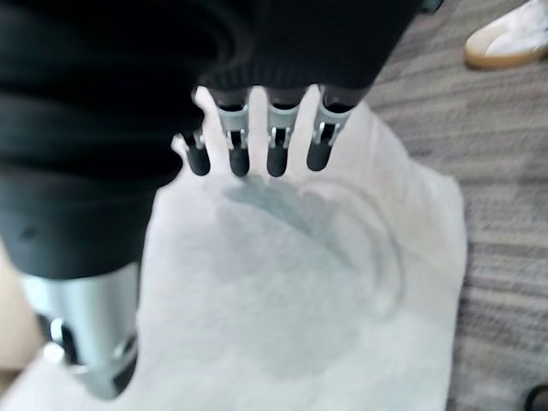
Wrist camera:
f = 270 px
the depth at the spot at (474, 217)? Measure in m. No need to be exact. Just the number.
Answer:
0.39
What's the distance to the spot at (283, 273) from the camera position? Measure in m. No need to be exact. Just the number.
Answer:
0.19
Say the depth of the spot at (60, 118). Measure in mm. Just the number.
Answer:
43
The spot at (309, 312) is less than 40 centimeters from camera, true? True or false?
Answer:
True.
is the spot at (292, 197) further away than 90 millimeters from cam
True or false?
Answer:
True.
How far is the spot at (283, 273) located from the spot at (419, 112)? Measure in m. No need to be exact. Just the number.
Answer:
0.49
